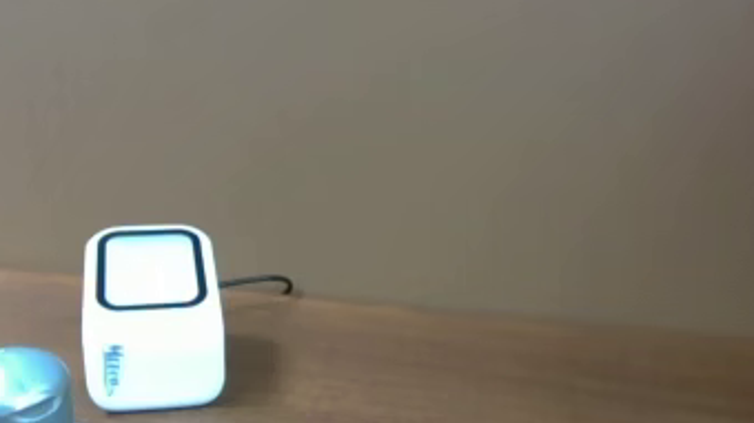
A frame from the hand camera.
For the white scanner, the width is 9 cm.
